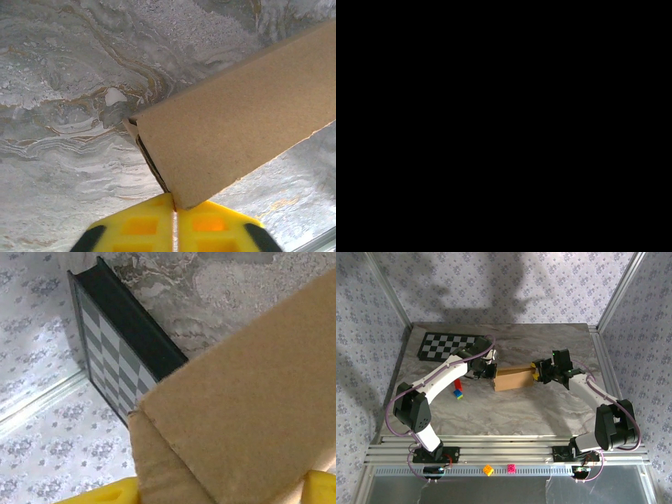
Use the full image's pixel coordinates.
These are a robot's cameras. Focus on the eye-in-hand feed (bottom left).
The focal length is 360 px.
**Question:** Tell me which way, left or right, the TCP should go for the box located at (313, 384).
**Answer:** right

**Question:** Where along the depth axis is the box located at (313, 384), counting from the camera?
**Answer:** approx. 9.7 cm

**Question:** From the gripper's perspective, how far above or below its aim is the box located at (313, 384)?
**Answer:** up by 2.4 cm

